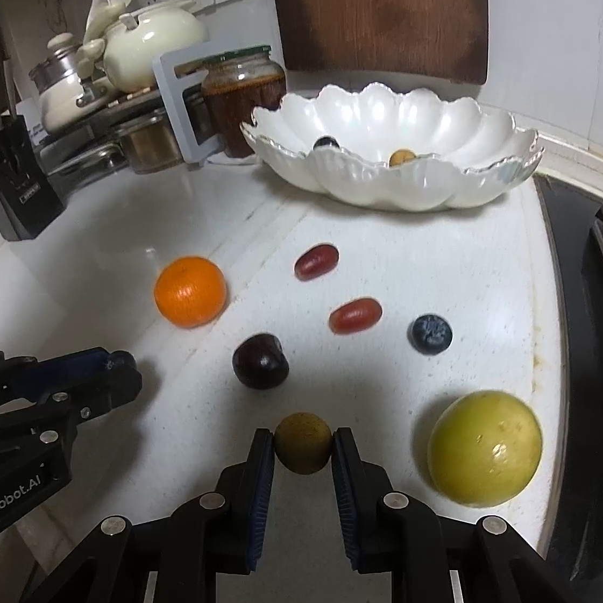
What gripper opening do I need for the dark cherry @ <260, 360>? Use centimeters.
2.6 centimeters
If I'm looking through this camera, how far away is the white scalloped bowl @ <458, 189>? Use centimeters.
18.6 centimeters
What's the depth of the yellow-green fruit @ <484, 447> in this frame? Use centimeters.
9.7 centimeters
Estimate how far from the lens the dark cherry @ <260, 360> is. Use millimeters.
156 millimeters
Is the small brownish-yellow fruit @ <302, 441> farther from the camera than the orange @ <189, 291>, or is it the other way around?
the orange
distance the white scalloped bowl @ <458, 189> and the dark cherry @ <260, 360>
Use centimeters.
17.0 centimeters
